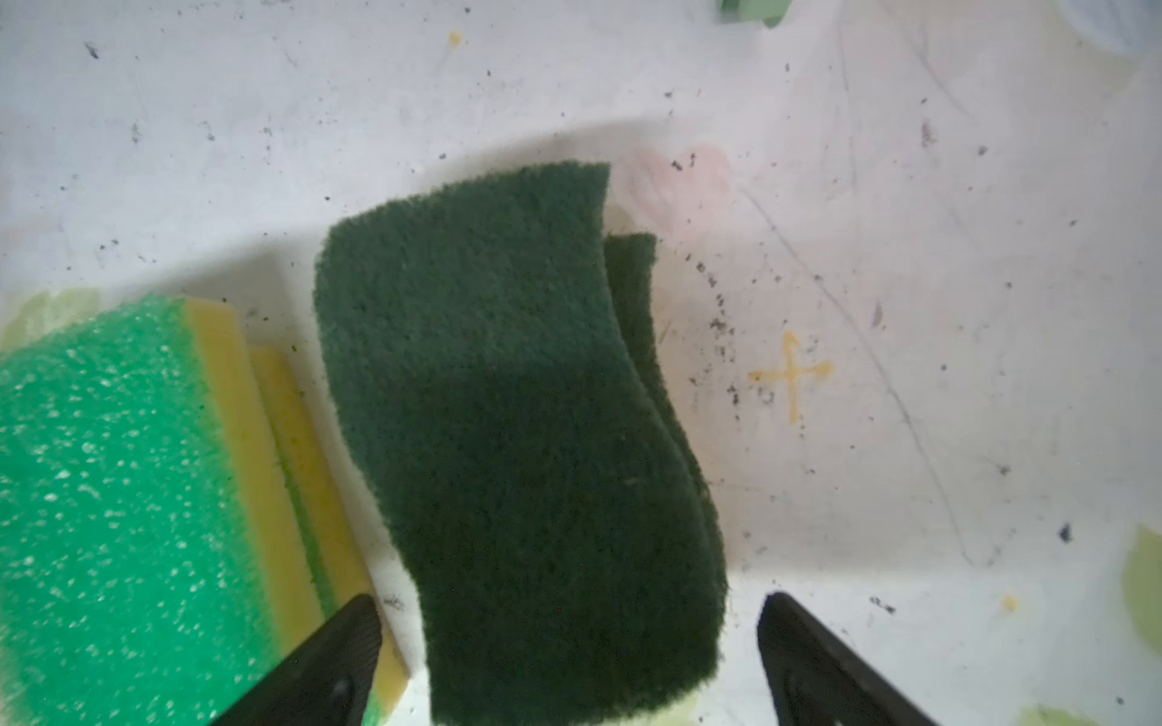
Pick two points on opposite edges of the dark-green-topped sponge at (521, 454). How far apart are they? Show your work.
Real span ≈ 6.4 cm
Opposite edges: (378, 499), (658, 413)
Span in the image = √((658 - 378)² + (499 - 413)²) = 293 px
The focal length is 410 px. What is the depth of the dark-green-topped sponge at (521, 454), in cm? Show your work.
Distance = focal length × real span / span in the image = 410 × 6.4 / 293 = 9.0 cm
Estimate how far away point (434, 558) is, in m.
0.088
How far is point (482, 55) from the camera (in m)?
0.134
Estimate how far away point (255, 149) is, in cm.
13.8
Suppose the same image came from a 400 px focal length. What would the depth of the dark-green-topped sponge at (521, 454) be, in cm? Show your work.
Distance = focal length × real span / span in the image = 400 × 6.4 / 293 = 8.7 cm
